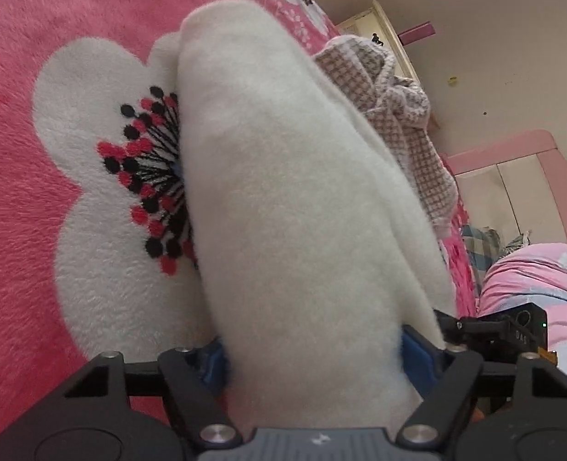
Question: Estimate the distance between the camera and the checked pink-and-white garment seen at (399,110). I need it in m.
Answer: 0.462 m

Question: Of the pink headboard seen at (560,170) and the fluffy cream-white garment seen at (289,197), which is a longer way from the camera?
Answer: The pink headboard

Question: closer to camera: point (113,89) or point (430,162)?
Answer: Point (113,89)

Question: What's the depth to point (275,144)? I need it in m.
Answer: 0.143 m

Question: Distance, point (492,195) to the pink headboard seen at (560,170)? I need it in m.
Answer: 0.337 m

